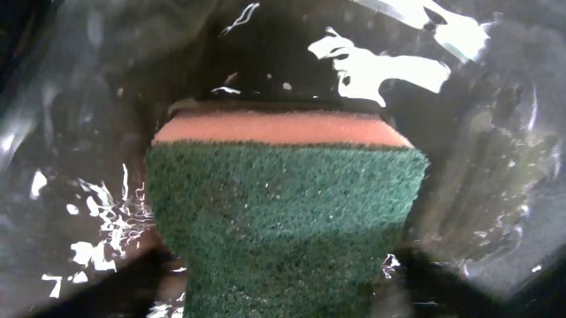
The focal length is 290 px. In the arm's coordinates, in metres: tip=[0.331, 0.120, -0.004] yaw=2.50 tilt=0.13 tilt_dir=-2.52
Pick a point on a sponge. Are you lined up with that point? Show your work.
Sponge: at (283, 220)
Where the gripper would land: (280, 261)
Gap right in the picture ≈ 0.000 m
Gap up in the picture ≈ 0.027 m
Picture right, in the arm's axes = (cos(yaw), sin(yaw)) = (cos(2.50), sin(2.50)) = (-0.801, 0.598)
Picture up, in the arm's axes = (-sin(yaw), cos(yaw)) = (-0.598, -0.801)
Move = gap right * picture right + gap up * picture up = 0.000 * (-0.801, 0.598) + 0.027 * (-0.598, -0.801) = (-0.016, -0.022) m
Target = tip + move = (0.331, 0.120) + (-0.016, -0.022) = (0.315, 0.098) m
Length of the move = sqrt((-0.016)^2 + (-0.022)^2) = 0.027 m
Lined up (within 0.02 m)? 0.027 >= 0.02, so no
